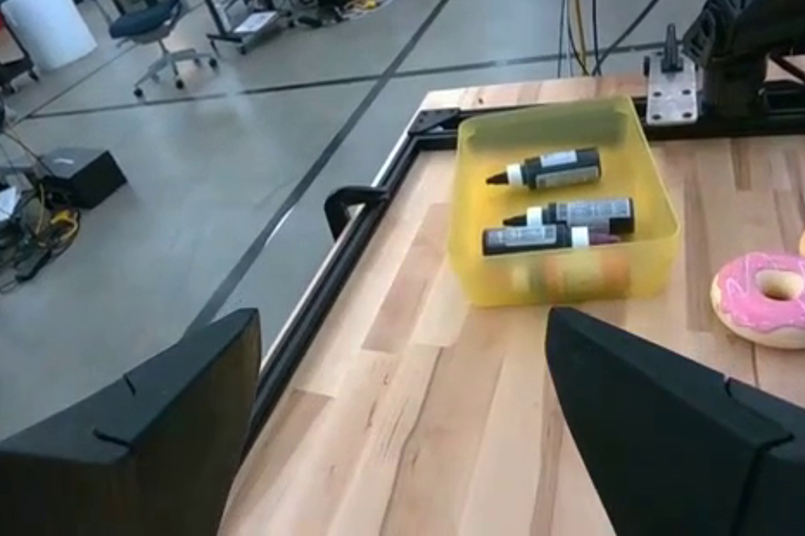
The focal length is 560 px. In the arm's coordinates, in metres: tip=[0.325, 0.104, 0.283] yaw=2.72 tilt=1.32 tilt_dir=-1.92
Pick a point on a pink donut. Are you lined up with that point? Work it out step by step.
Pink donut: pixel (781, 298)
Where the gripper would land if lowered straight down: below the picture
Offset right in the picture ≈ 0.233 m
Offset up in the picture ≈ 0.230 m
Picture right, in the arm's axes = (cos(yaw), sin(yaw)) = (cos(2.72), sin(2.72)) = (-0.912, 0.409)
Picture up, in the arm's axes = (-sin(yaw), cos(yaw)) = (-0.409, -0.912)
Move = offset right · picture right + offset up · picture up = 0.233 · (-0.912, 0.409) + 0.230 · (-0.409, -0.912) = (-0.307, -0.114) m
Target = tip + move = (0.325, 0.104) + (-0.307, -0.114) = (0.018, -0.010) m
Length of the move = √((-0.307)² + (-0.114)²) = 0.327 m
Lined up (within 0.02 m)? 0.327 ≥ 0.02, so no
